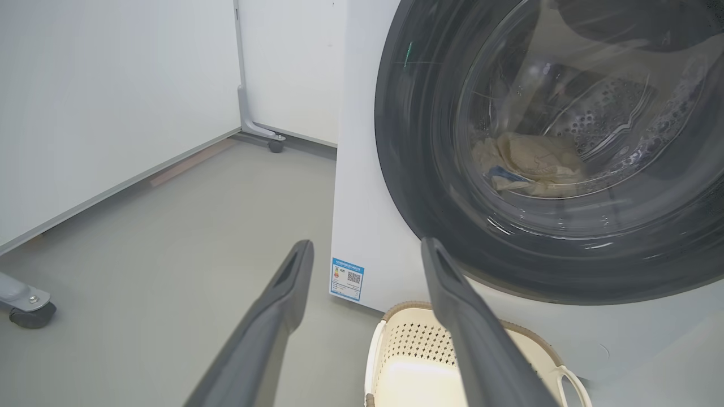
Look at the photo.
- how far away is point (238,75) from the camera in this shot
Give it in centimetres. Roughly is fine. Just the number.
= 102
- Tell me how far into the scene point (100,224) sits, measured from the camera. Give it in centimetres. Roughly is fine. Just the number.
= 63
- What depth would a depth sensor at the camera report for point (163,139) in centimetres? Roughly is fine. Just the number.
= 81
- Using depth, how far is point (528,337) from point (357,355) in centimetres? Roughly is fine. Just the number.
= 28
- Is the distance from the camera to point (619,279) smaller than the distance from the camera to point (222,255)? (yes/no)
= Yes
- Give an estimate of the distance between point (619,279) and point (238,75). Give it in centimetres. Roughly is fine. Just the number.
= 118
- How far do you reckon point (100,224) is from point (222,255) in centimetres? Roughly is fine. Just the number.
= 31
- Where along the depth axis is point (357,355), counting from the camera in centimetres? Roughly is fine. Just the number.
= 48
